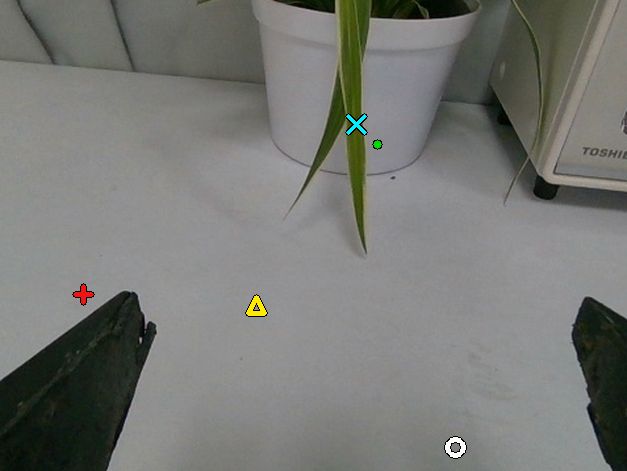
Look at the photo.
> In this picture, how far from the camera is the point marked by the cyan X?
11.2 in.
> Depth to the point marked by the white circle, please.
9.2 in.
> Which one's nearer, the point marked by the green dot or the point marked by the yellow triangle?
The point marked by the yellow triangle.
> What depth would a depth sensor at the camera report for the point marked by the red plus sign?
11.6 in.
